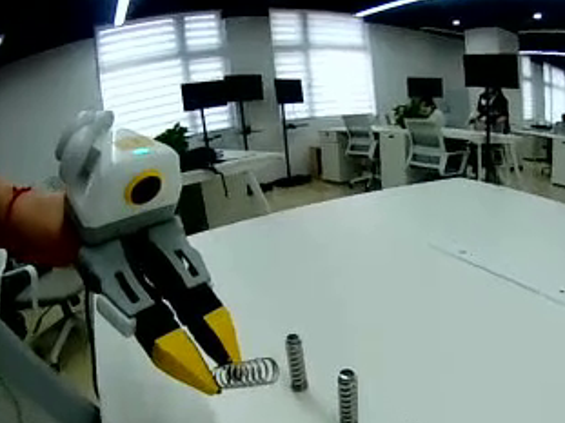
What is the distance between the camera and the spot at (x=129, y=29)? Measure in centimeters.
417.7
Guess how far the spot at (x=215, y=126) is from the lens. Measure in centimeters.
484.0
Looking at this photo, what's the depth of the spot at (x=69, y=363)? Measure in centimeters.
175.4
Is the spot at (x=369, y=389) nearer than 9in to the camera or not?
No
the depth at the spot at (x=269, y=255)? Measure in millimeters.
715
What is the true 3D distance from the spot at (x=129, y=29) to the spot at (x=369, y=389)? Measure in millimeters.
5016
